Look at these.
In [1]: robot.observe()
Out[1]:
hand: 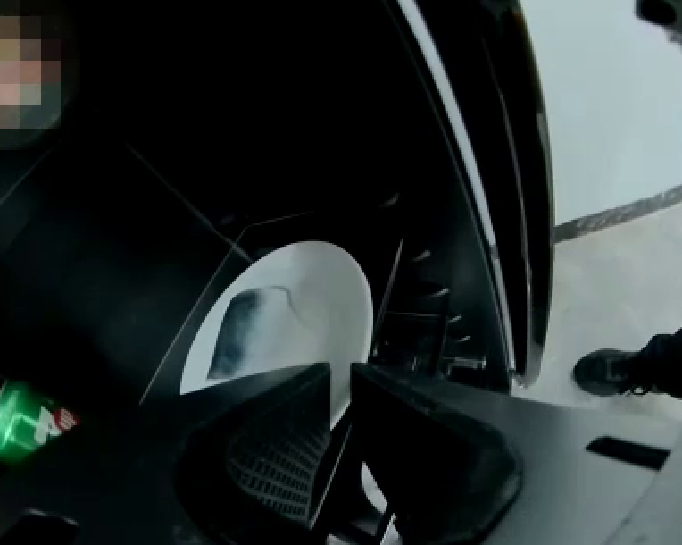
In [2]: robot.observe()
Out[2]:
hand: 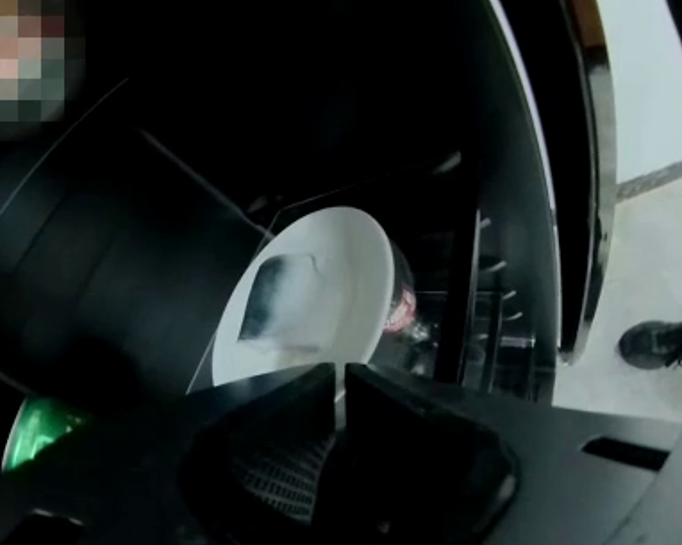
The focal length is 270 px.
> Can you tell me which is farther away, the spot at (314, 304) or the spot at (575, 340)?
the spot at (575, 340)
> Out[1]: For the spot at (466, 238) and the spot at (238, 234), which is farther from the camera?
the spot at (238, 234)
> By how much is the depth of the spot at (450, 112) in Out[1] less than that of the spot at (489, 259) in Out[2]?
113 mm
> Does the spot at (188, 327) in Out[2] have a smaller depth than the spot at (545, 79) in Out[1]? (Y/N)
Y
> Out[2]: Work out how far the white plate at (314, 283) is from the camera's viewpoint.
152 mm
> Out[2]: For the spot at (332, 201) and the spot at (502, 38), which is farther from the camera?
the spot at (332, 201)
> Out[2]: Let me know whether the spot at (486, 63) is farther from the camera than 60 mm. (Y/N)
Y
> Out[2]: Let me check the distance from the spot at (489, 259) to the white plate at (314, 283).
189 mm
